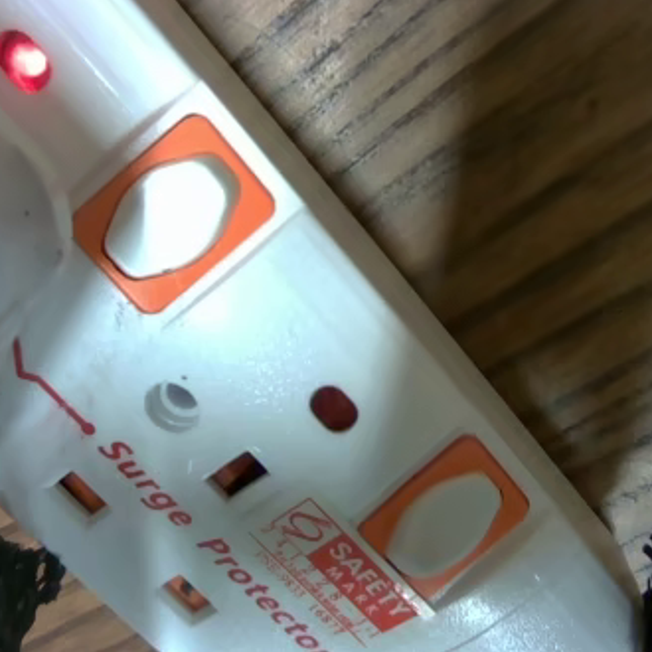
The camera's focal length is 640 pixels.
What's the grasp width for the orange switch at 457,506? 2.0 cm, roughly.
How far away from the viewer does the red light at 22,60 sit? Depth: 7.1 cm.
